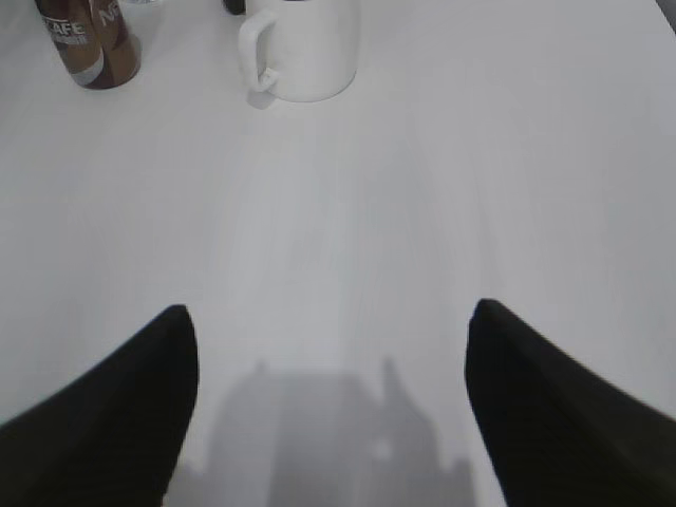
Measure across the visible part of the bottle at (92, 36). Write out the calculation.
Actual size ≈ 5.3 cm
Edge pixels: (58, 50), (124, 25)
Size in the image = sqrt((124 - 58)^2 + (50 - 25)^2) = 71 px
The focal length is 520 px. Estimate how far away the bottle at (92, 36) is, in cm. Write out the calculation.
Distance from the camera = focal length * actual size / size in the image = 520 * 5.3 / 71 = 38.8 cm
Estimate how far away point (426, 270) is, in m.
0.327
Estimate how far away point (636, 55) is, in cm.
45.3
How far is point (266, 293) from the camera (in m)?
0.318
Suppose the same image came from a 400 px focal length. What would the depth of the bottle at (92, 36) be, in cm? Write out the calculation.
Distance from the camera = focal length * actual size / size in the image = 400 * 5.3 / 71 = 29.9 cm
